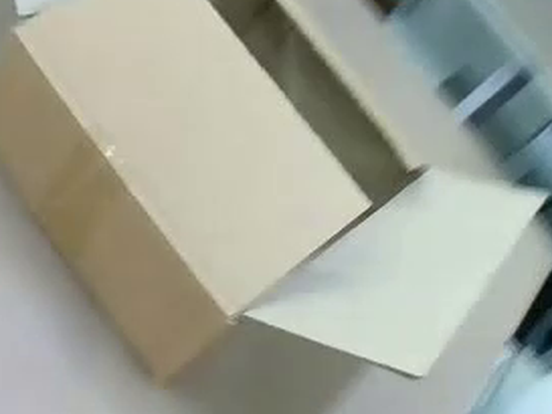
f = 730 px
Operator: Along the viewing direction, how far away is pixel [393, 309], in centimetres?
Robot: 45.6 centimetres from the camera.
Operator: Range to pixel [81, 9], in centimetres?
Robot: Depth: 48.1 centimetres.
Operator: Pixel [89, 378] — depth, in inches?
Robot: 18.5 inches from the camera.
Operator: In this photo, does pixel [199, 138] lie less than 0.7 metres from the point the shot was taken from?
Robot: yes
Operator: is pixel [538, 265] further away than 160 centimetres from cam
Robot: no
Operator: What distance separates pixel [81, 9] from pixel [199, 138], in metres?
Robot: ~0.124 metres
